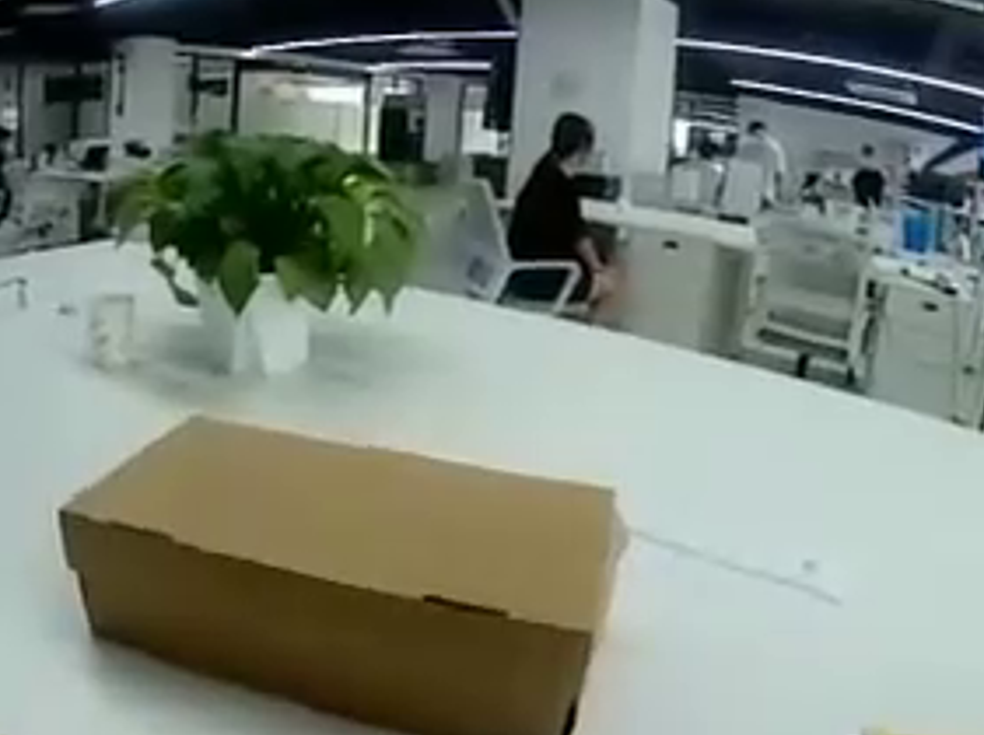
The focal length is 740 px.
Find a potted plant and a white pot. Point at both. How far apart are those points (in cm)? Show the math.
Potted plant: at (278, 229), depth ≈ 78.6 cm
White pot: at (264, 337), depth ≈ 87.6 cm
Difference across the image ≈ 11.5 cm
Depth difference = 87.6 − 78.6 = 9.0 cm
Straight-line distance = √(difference across the image² + depth difference²) = √(11.5² + 9.0²) = 14.6 cm
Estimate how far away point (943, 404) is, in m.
2.510
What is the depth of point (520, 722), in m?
0.345
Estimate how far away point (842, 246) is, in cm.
270.7
